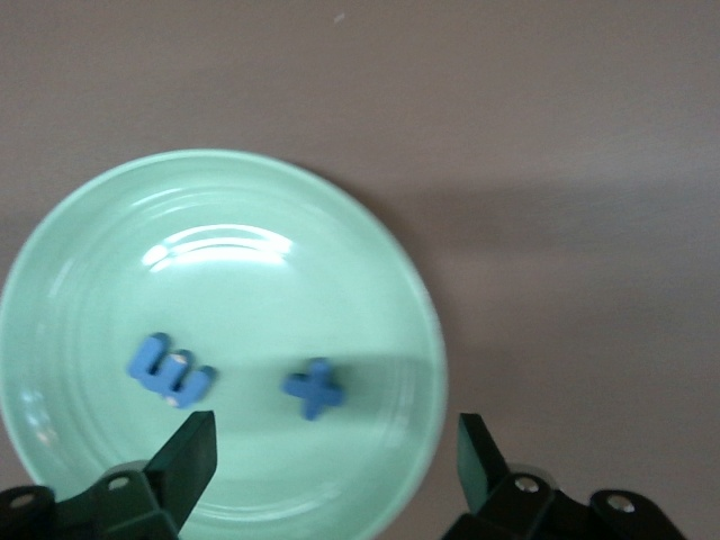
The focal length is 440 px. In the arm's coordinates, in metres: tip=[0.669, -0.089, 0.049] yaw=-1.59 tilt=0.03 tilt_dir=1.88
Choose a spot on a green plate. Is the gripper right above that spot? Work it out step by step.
Green plate: pixel (233, 253)
Where the gripper would land: (344, 397)
Gap right in the image ≈ -0.051 m
Gap up in the image ≈ 0.069 m
Image right, in the arm's axes = (cos(yaw), sin(yaw)) = (cos(-1.59), sin(-1.59)) = (-0.019, -1.000)
Image up, in the arm's axes = (-sin(yaw), cos(yaw)) = (1.000, -0.019)
Move = gap right · image right + gap up · image up = -0.051 · (-0.019, -1.000) + 0.069 · (1.000, -0.019) = (0.070, 0.050) m
New position = tip + move = (0.669, -0.089) + (0.070, 0.050) = (0.739, -0.039) m
Length of the move = √(0.070² + 0.050²) = 0.086 m
Lined up (within 0.02 m)? 0.086 ≥ 0.02, so no
